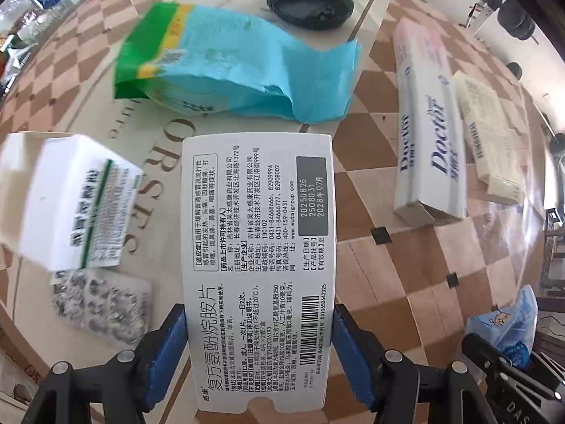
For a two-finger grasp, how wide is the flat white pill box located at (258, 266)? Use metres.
0.078 m.
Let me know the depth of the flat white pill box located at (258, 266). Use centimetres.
12.0 cm.
